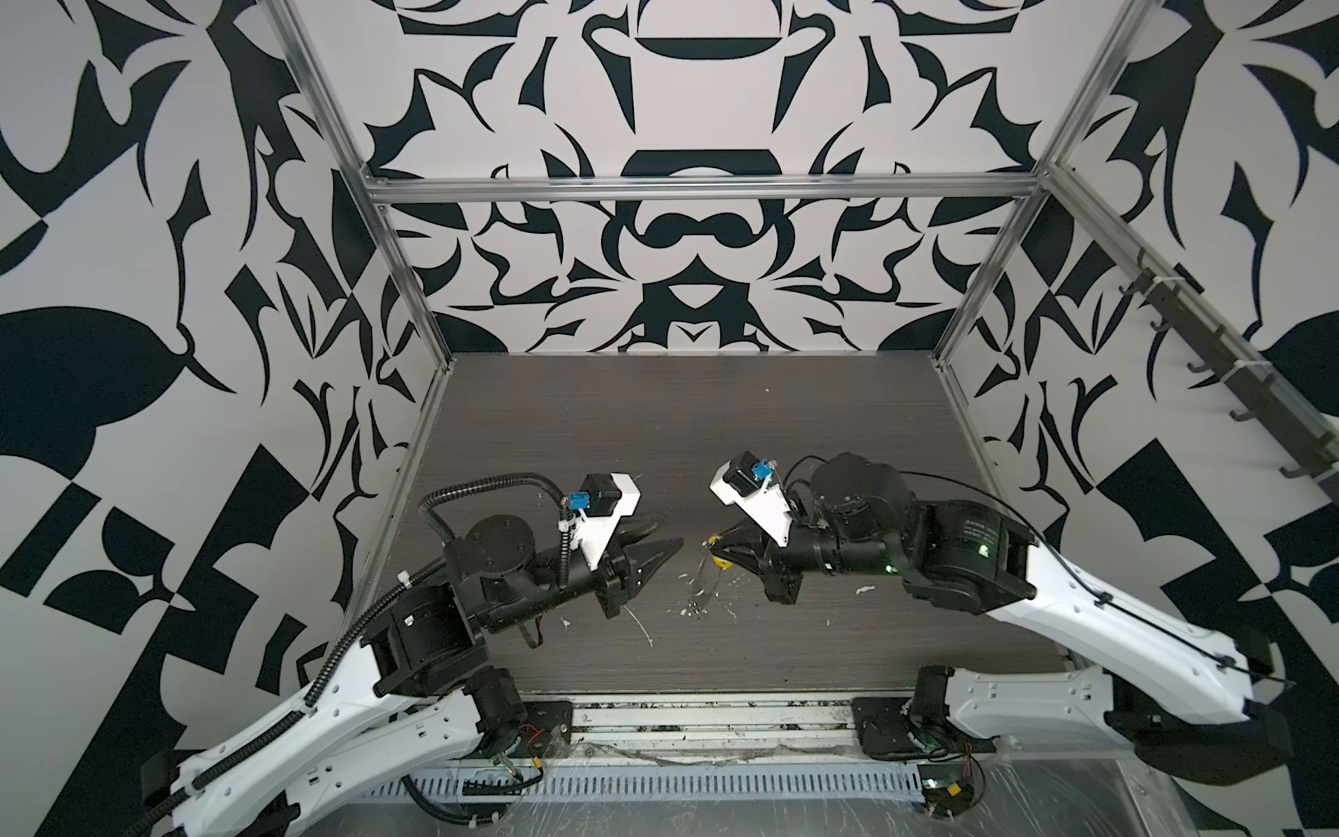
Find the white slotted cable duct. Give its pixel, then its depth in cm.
(902, 779), 71.4 cm
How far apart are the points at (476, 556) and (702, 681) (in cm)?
51.2
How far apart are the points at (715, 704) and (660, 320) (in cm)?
77.6
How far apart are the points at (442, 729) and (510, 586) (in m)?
0.30
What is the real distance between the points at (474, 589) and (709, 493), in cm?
22.6
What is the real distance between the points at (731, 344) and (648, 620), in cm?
66.5
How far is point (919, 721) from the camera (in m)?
0.67
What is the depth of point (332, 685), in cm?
43.8
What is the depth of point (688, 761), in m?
0.73
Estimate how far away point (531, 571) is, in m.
0.45
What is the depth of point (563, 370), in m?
1.22
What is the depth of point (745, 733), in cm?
75.2
